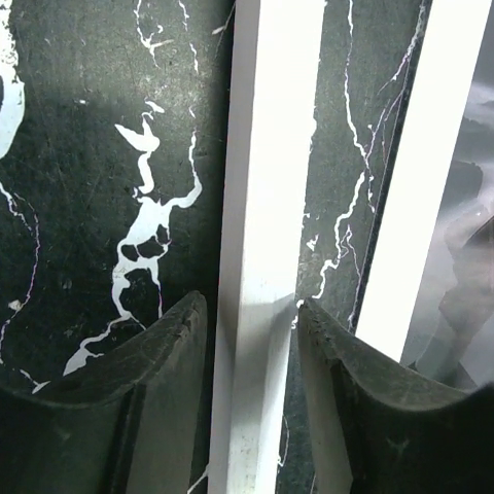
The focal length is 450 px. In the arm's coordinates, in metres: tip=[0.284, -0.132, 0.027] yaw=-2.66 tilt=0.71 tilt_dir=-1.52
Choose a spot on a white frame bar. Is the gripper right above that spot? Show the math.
White frame bar: pixel (388, 314)
Going straight down, the gripper lands at: (250, 304)
Offset right in the picture ≈ 0.065 m
Offset up in the picture ≈ -0.017 m
Picture right, in the arm's axes = (cos(yaw), sin(yaw)) = (cos(-2.66), sin(-2.66)) = (-0.886, -0.463)
Picture up, in the arm's axes = (-sin(yaw), cos(yaw)) = (0.463, -0.886)
Move = offset right × picture right + offset up × picture up = 0.065 × (-0.886, -0.463) + (-0.017) × (0.463, -0.886) = (-0.065, -0.015) m
Target = tip + move = (0.284, -0.132) + (-0.065, -0.015) = (0.219, -0.147) m
Distance to move = √((-0.065)² + (-0.015)²) = 0.067 m
Lined up (within 0.02 m)? 0.067 ≥ 0.02, so no
